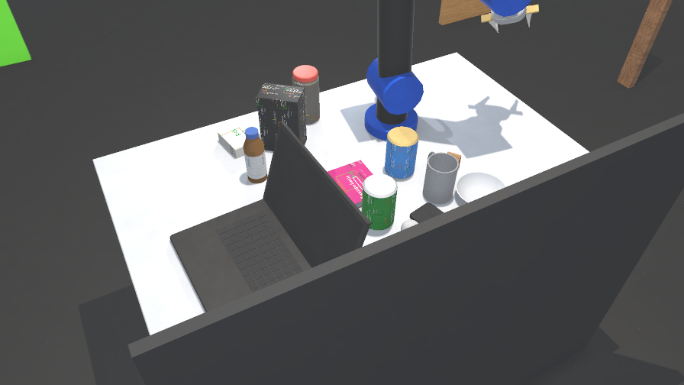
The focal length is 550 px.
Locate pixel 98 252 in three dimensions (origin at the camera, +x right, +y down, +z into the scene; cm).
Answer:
(-87.8, 21.6, 196.5)

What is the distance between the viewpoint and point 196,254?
114.2cm

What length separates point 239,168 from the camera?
53.38 inches

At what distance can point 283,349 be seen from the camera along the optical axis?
2.680 feet

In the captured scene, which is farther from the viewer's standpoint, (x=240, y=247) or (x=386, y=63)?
(x=386, y=63)

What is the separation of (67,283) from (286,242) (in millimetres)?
1095

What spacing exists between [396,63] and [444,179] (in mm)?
308

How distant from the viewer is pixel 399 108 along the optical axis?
1.376 m

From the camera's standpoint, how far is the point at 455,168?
4.091 ft

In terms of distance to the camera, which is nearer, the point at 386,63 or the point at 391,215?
the point at 391,215

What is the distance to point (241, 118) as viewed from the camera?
150.5 centimetres

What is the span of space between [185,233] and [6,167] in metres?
1.545

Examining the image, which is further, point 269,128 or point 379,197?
point 269,128

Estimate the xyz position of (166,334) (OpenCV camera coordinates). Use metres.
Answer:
(-0.219, 0.177, 0.679)

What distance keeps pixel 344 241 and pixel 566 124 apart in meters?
1.886

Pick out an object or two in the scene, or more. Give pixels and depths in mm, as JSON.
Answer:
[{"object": "jar", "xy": [311, 90], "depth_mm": 1408}, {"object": "box", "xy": [281, 109], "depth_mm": 1304}, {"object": "laptop", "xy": [272, 230], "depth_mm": 1192}, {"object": "can", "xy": [379, 201], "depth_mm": 1141}]

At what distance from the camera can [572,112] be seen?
260.1cm

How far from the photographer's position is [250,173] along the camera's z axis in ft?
4.265
